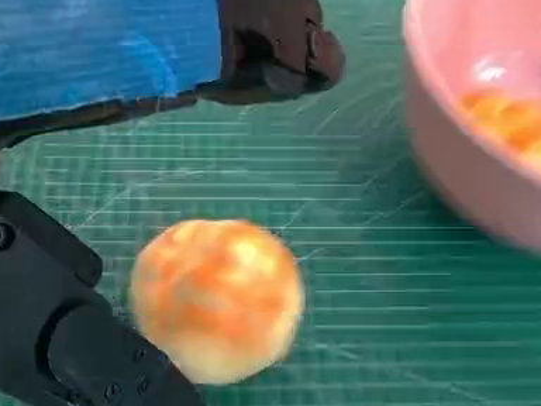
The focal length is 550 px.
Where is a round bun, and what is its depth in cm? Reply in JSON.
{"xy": [217, 286], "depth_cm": 22.4}
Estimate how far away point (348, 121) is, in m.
0.350
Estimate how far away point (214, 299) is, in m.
0.222
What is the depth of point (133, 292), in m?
0.243
